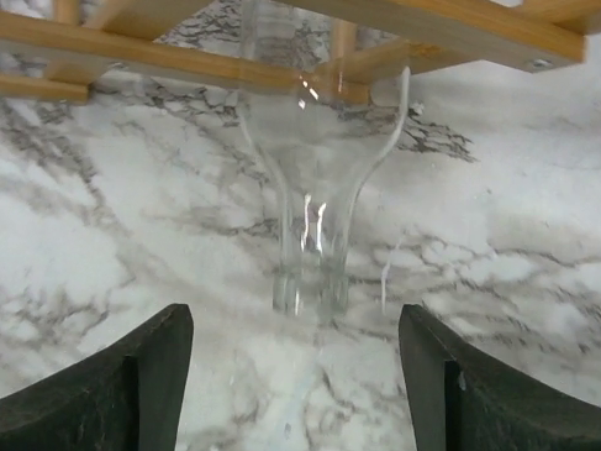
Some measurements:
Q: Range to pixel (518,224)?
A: It's 25.8 centimeters away.
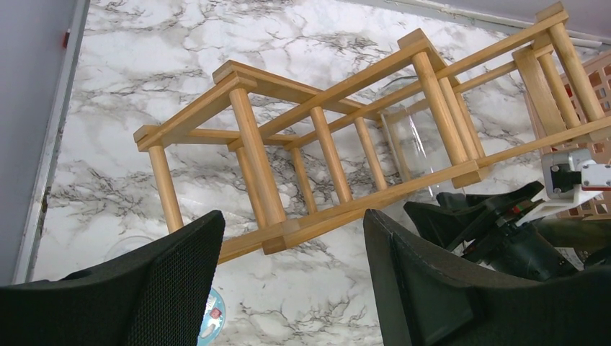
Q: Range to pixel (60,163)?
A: It's 39.5 centimeters away.
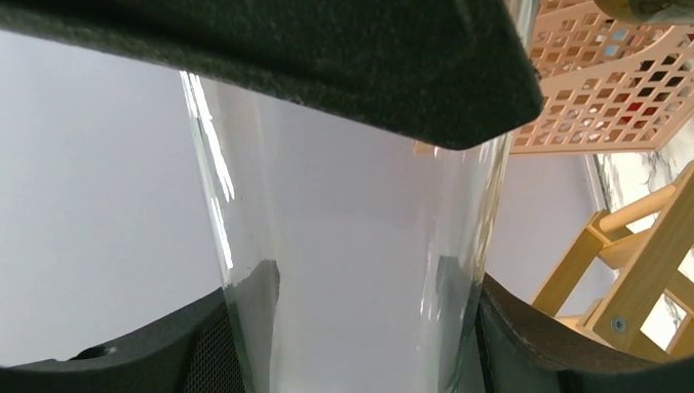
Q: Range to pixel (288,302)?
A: It's 8.4 centimeters away.
